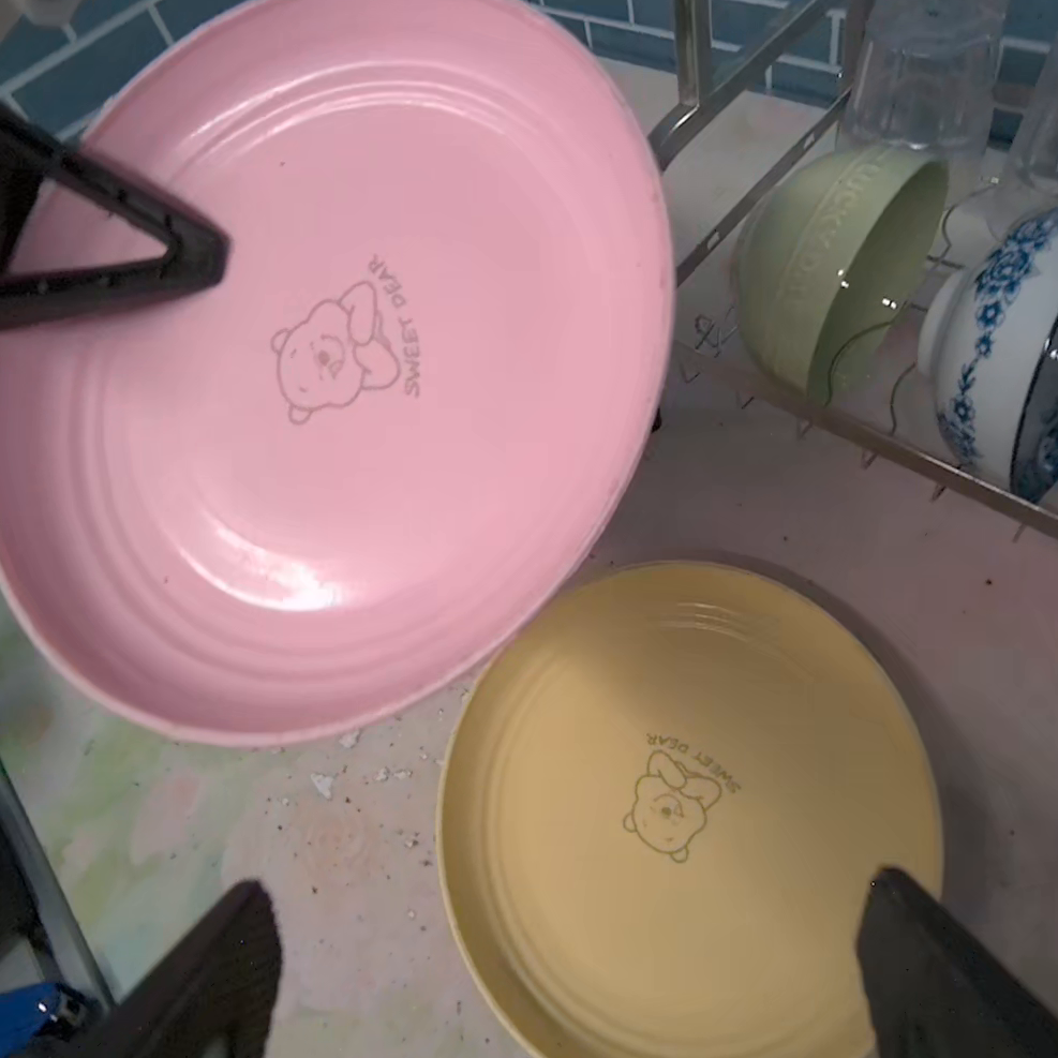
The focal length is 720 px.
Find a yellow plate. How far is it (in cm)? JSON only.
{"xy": [686, 783], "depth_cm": 31.6}
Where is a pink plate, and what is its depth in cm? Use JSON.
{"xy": [300, 475], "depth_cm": 21.0}
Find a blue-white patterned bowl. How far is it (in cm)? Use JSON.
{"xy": [1015, 318], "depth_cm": 26.0}
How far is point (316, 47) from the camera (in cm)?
21.6
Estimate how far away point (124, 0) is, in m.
0.554
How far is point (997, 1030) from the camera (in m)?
0.067
